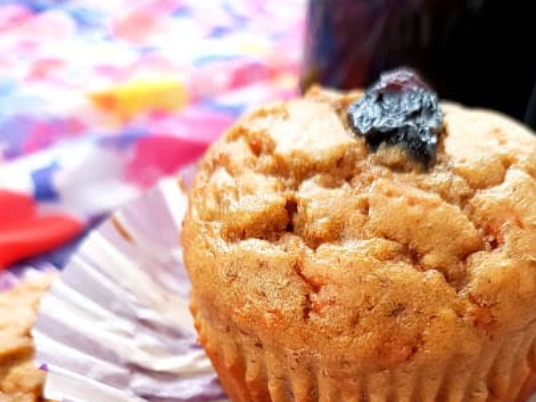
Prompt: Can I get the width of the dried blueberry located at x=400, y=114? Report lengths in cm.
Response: 1.5 centimeters

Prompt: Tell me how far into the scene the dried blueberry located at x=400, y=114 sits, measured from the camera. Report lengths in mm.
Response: 215 millimeters

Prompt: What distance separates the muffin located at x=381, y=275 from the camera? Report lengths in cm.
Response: 20.1 centimeters

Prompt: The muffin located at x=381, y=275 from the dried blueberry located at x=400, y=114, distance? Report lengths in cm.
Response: 3.2 centimeters

